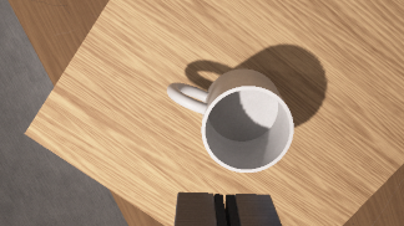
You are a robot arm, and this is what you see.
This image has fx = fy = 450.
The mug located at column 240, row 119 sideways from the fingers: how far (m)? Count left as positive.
-0.044
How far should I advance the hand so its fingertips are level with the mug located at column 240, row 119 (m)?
0.299
